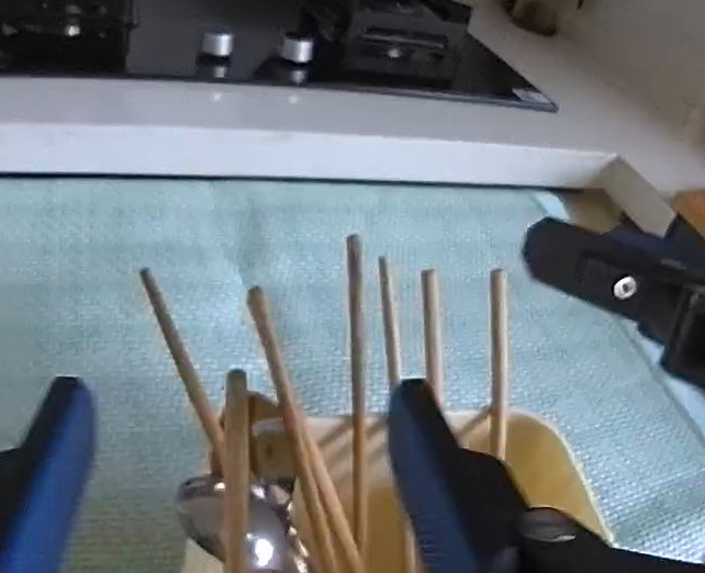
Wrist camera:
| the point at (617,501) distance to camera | 44.2 centimeters |
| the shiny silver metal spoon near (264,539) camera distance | 23.9 centimeters |
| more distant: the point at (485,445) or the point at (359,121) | The point at (359,121) |
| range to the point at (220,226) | 56.2 centimeters |
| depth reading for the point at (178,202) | 56.9 centimeters |
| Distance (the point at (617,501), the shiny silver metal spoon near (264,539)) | 30.7 centimeters |
